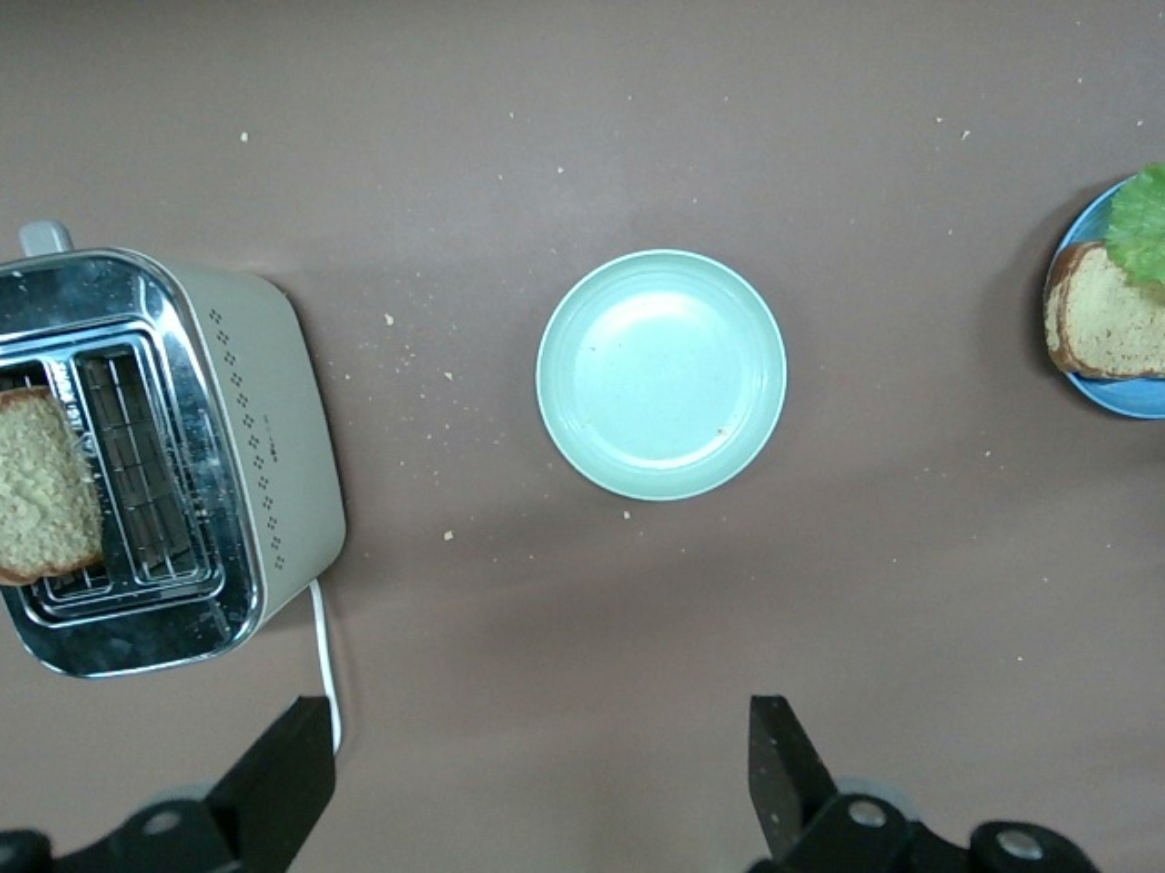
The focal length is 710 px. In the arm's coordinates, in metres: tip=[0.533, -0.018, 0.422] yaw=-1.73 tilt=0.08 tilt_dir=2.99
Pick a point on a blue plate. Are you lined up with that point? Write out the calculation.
Blue plate: at (661, 355)
Going straight down, the gripper lands at: (575, 433)
Offset right in the image ≈ 0.071 m
Offset up in the image ≈ 0.061 m
Image right, in the arm's axes = (cos(yaw), sin(yaw)) = (cos(-1.73), sin(-1.73)) = (-0.159, -0.987)
Image up, in the arm's axes = (-sin(yaw), cos(yaw)) = (0.987, -0.159)
Move = offset right · image right + offset up · image up = 0.071 · (-0.159, -0.987) + 0.061 · (0.987, -0.159) = (0.049, -0.080) m
Goal = tip + move = (0.533, -0.018) + (0.049, -0.080) = (0.582, -0.098) m
Length of the move = √(0.049² + (-0.080)²) = 0.094 m
Lined up (within 0.02 m)? 0.094 ≥ 0.02, so no
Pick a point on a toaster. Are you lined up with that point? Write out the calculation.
Toaster: at (175, 364)
Going straight down, the gripper lands at: (575, 433)
Offset right in the image ≈ -0.221 m
Offset up in the image ≈ 0.071 m
Image right, in the arm's axes = (cos(yaw), sin(yaw)) = (cos(-1.73), sin(-1.73)) = (-0.159, -0.987)
Image up, in the arm's axes = (-sin(yaw), cos(yaw)) = (0.987, -0.159)
Move = offset right · image right + offset up · image up = -0.221 · (-0.159, -0.987) + 0.071 · (0.987, -0.159) = (0.105, 0.207) m
Goal = tip + move = (0.533, -0.018) + (0.105, 0.207) = (0.638, 0.189) m
Length of the move = √(0.105² + 0.207²) = 0.232 m
Lined up (within 0.02 m)? 0.232 ≥ 0.02, so no
